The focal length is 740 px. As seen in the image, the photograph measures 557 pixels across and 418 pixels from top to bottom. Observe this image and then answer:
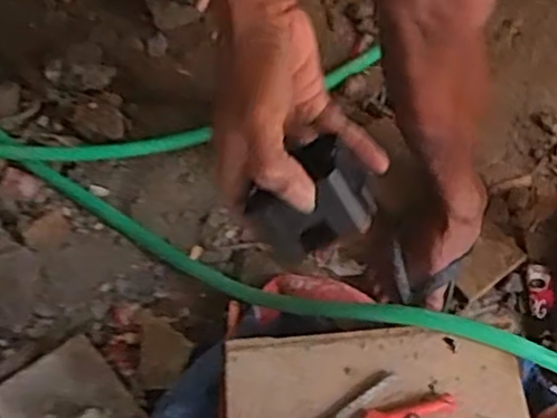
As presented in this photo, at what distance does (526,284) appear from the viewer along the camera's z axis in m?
0.895

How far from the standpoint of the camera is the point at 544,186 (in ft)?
3.221

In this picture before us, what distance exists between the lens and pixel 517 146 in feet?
3.369

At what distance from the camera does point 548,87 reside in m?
1.072

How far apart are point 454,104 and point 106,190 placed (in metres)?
0.528

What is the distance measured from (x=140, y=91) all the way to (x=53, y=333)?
1.243ft

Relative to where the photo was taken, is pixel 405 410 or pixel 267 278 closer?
pixel 405 410

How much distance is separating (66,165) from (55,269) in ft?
0.522

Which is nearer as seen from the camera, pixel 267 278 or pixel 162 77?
pixel 267 278

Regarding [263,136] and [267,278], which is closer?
[263,136]

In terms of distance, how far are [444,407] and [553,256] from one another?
12.78 inches

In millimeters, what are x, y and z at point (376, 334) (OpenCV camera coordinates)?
(100, 128, 738)

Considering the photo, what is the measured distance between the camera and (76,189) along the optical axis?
3.349 feet

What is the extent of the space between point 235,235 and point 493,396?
41.5 cm

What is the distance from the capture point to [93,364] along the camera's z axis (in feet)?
2.874

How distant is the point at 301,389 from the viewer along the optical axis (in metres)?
0.709

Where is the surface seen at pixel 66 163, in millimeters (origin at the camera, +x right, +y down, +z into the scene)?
(-274, -57, 1041)

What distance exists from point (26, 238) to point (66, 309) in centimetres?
10.9

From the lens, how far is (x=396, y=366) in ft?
2.360

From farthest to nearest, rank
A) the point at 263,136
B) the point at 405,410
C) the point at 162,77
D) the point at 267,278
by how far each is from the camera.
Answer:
the point at 162,77
the point at 267,278
the point at 405,410
the point at 263,136

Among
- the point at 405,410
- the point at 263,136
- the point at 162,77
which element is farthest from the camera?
the point at 162,77

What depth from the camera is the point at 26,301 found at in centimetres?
93.6

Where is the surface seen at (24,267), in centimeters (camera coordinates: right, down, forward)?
(-30.1, 7.3, 94.8)
